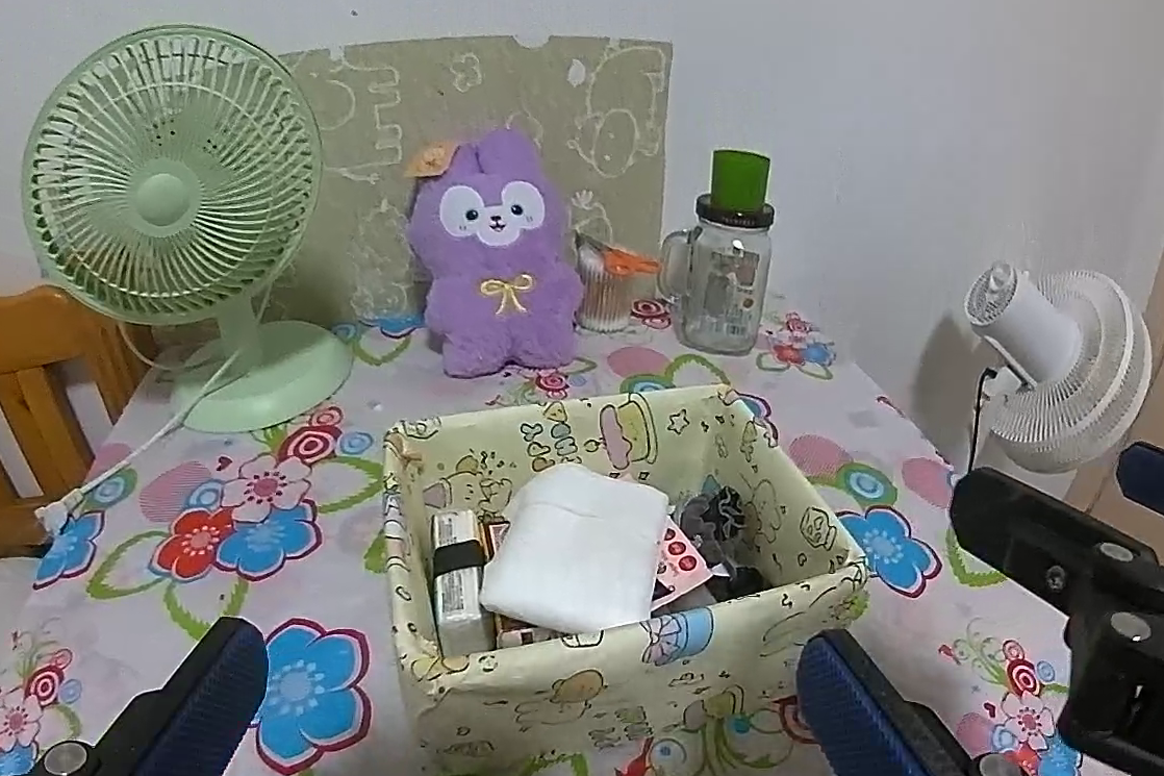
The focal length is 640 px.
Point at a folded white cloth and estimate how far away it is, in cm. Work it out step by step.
Position in the image: (579, 556)
Edges: (506, 529), (657, 575)
Apparent size = √((657 − 506)² + (575 − 529)²) = 158 px
Actual size ≈ 7.0 cm
Depth = focal length × actual size / apparent size = 640 × 7.0 / 158 = 28.4 cm
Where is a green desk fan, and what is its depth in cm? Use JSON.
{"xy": [173, 201], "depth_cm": 33.7}
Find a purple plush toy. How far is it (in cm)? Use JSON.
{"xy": [495, 265], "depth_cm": 52.1}
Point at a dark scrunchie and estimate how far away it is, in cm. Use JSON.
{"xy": [714, 516], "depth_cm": 32.0}
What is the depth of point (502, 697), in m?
0.216
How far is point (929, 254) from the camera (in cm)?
71.1
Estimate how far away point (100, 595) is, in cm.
34.5
